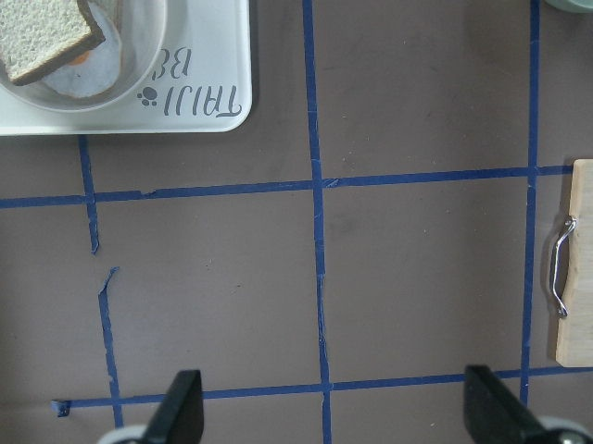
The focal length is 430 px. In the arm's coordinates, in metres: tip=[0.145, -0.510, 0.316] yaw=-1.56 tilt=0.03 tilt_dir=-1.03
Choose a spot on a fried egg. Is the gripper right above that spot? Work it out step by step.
Fried egg: at (91, 73)
Spot straight below the gripper: (302, 247)
Error right in the picture ≈ -0.211 m
Error up in the picture ≈ 0.187 m
Picture right, in the arm's axes = (cos(yaw), sin(yaw)) = (cos(-1.56), sin(-1.56)) = (0.011, -1.000)
Picture up, in the arm's axes = (-sin(yaw), cos(yaw)) = (1.000, 0.011)
Move = error right × picture right + error up × picture up = -0.211 × (0.011, -1.000) + 0.187 × (1.000, 0.011) = (0.185, 0.213) m
New position = tip + move = (0.145, -0.510) + (0.185, 0.213) = (0.330, -0.297) m
Length of the move = √(0.185² + 0.213²) = 0.282 m
Lined up (within 0.02 m)? 0.282 ≥ 0.02, so no
